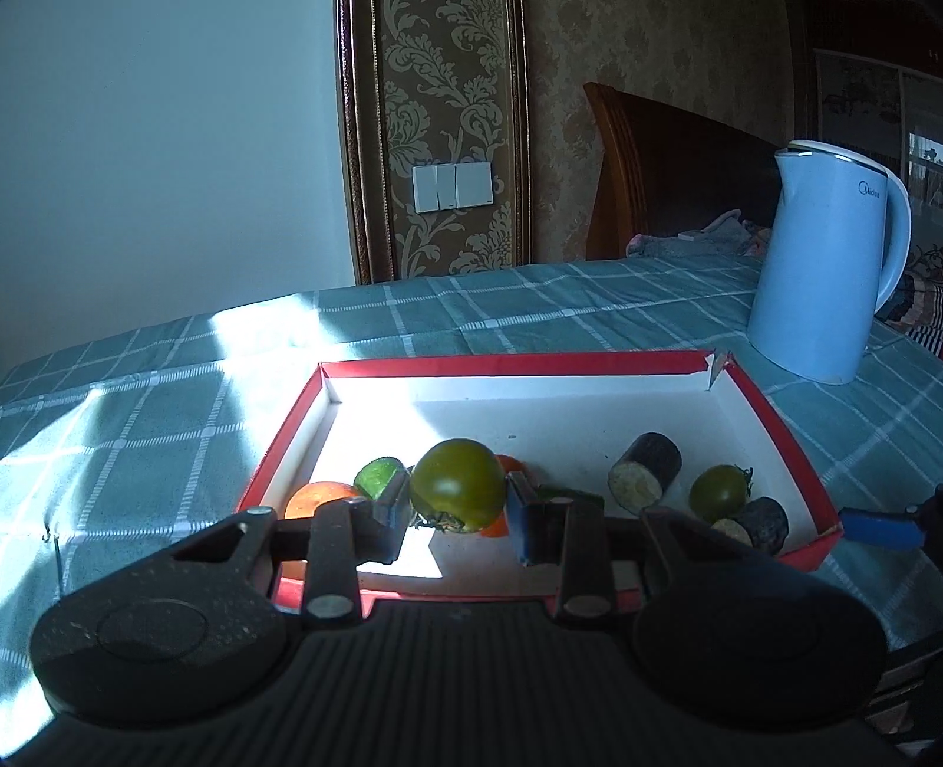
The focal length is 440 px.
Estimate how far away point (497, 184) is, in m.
0.858
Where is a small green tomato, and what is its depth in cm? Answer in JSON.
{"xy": [718, 492], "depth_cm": 20.0}
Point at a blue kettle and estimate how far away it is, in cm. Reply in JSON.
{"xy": [826, 259], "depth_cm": 29.8}
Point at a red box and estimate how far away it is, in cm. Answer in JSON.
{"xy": [507, 363], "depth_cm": 32.3}
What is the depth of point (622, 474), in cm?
22.5
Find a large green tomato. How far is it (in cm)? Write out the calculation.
Pixel: (457, 492)
Edges: (455, 532), (461, 437)
Span in the image = √((461 - 455)² + (532 - 437)²) = 95 px
True span ≈ 3.1 cm
Depth = focal length · true span / span in the image = 440 · 3.1 / 95 = 14.4 cm
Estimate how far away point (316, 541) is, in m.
0.081
